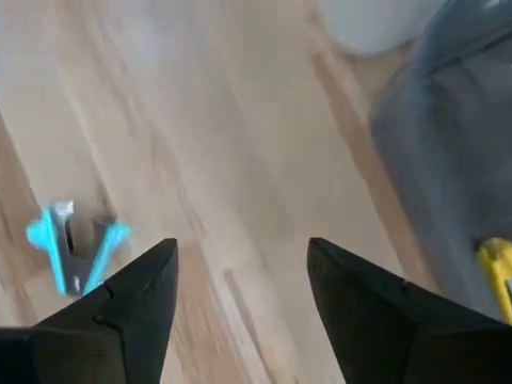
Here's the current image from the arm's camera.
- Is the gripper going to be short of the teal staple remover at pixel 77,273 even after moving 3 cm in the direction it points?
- Yes
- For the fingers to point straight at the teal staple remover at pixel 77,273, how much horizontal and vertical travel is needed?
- Left: 8.9 cm, down: 5.7 cm
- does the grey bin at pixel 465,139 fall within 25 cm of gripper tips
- Yes
